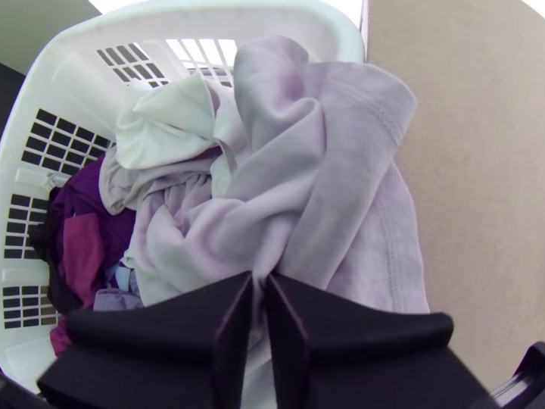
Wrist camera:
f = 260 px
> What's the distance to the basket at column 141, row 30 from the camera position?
7.6 inches.
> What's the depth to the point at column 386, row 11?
4.9 inches.
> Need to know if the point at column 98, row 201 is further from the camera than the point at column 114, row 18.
Yes.
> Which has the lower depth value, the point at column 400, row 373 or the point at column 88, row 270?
The point at column 400, row 373.
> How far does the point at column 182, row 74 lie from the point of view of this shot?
10.2 inches.
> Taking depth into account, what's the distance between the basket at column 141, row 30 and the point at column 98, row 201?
9.1 inches.
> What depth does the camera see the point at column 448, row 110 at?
4.4 inches.
